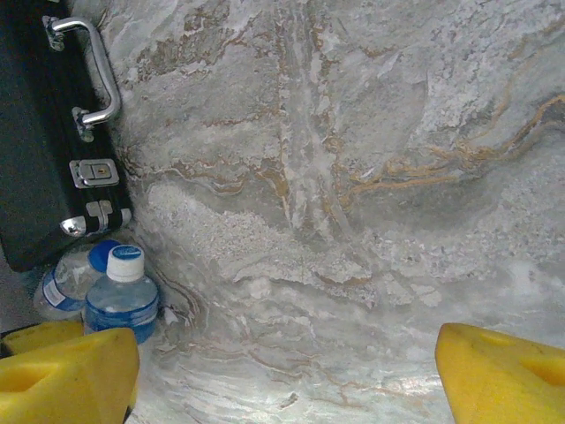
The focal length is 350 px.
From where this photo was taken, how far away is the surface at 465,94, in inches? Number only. 6.5
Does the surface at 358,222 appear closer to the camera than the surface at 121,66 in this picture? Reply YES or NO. YES.
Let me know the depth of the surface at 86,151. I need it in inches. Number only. 12.8
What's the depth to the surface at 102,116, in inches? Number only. 12.6
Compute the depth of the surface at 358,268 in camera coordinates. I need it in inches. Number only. 8.4
